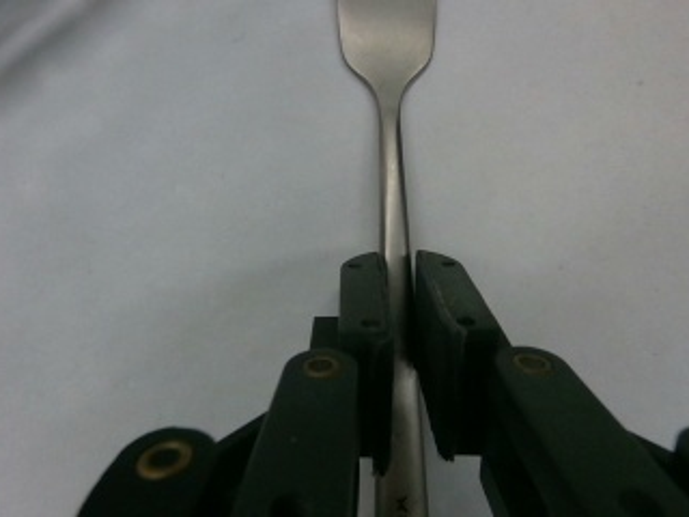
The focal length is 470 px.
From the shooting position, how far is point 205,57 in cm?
11.3

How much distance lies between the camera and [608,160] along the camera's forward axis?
0.111 m

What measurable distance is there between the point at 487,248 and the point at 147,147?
0.084 m

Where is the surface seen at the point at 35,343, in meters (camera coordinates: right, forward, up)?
(-0.072, 0.110, -0.020)

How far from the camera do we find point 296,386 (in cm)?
6.4

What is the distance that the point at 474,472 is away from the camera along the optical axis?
92mm

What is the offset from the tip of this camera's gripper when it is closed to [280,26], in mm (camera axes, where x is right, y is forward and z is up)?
(-29, 0, 64)

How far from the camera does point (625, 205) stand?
11.0 cm

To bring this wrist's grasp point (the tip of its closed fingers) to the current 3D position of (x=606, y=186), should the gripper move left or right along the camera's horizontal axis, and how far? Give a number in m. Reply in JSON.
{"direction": "right", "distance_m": 0.050}

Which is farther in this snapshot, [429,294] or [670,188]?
[670,188]

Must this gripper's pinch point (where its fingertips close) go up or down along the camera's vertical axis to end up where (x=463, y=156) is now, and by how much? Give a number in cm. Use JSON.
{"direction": "up", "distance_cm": 3.2}

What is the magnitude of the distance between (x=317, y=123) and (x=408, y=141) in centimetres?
2.2

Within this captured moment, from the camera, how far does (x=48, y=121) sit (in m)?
0.113

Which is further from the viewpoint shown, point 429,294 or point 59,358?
point 59,358

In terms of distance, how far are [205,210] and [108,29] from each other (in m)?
0.050

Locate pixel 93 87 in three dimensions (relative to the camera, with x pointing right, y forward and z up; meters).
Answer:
(-0.060, 0.113, 0.041)

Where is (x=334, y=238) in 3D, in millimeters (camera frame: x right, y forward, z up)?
(-2, 111, 5)

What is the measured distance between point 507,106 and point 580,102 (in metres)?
0.018

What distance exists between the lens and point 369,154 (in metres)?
0.111

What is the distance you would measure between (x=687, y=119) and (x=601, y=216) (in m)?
0.033

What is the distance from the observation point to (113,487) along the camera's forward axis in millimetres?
52

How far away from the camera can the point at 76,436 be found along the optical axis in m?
0.109

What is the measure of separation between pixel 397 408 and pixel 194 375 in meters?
0.049

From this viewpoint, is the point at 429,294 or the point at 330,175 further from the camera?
the point at 330,175

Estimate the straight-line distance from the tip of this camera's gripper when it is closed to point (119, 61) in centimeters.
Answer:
8.7
